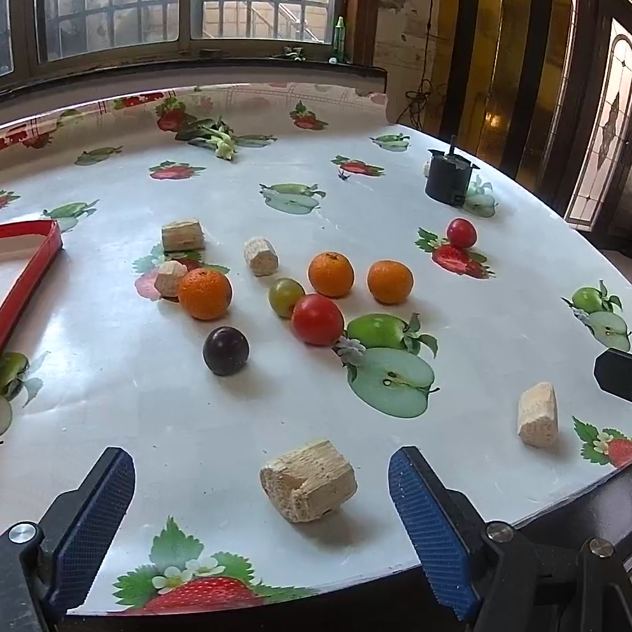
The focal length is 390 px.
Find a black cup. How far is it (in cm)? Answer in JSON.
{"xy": [449, 176], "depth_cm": 42.7}
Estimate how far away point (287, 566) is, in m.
0.152
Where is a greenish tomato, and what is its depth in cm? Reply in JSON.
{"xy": [285, 296], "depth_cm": 26.0}
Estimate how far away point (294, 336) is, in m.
0.259
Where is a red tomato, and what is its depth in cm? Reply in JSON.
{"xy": [317, 319], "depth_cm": 23.9}
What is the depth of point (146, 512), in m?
0.170
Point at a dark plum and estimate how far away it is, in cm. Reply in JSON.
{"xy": [224, 350], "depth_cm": 22.1}
